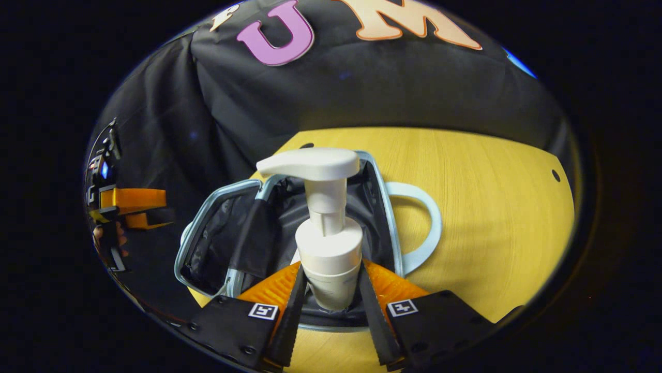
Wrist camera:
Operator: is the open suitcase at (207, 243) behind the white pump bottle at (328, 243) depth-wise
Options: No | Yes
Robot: Yes
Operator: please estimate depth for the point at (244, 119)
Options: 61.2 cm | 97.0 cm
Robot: 61.2 cm
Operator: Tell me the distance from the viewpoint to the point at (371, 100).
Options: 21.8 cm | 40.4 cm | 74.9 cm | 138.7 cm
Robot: 40.4 cm
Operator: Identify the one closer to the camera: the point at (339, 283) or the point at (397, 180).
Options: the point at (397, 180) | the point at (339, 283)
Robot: the point at (339, 283)
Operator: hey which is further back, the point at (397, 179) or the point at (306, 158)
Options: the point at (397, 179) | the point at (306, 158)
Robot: the point at (397, 179)
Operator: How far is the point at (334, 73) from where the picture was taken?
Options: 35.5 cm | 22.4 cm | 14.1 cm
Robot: 35.5 cm
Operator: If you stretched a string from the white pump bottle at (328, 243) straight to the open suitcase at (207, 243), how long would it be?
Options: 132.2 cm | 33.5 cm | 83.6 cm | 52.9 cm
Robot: 33.5 cm
